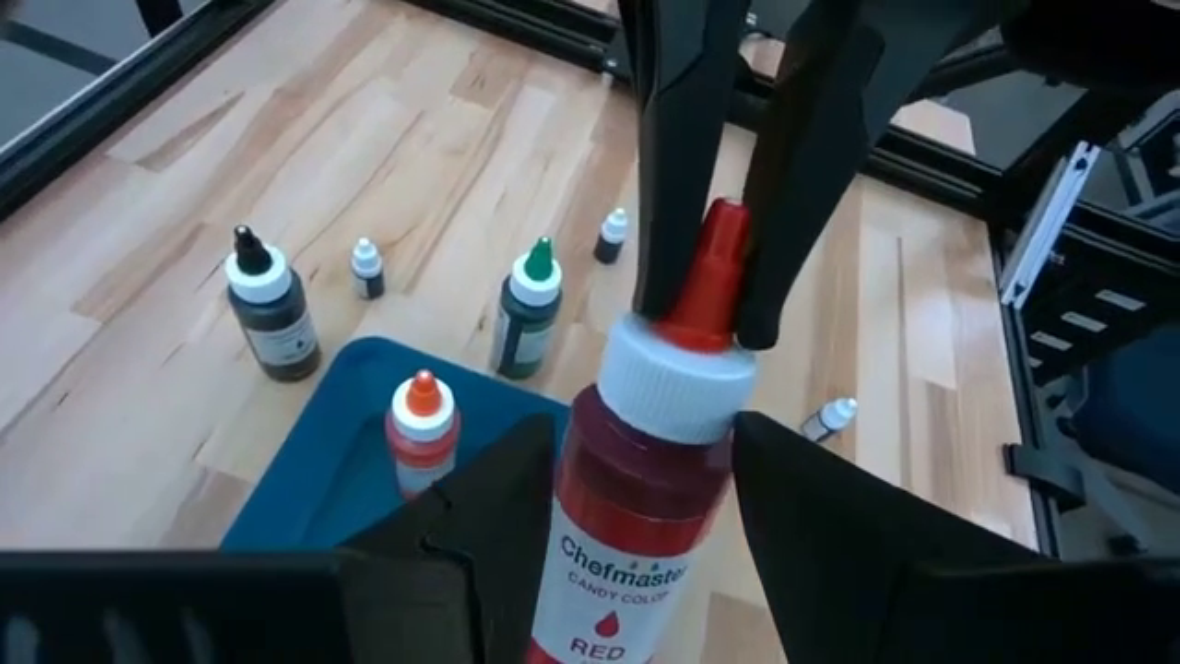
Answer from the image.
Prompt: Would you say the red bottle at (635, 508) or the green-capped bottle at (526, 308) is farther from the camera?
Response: The green-capped bottle.

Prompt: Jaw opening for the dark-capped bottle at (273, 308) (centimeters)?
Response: ~3.5 centimeters.

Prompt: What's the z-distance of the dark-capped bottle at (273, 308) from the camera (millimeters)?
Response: ~301 millimeters.

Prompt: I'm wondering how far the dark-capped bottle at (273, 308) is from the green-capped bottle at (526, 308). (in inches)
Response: ~5.1 inches.

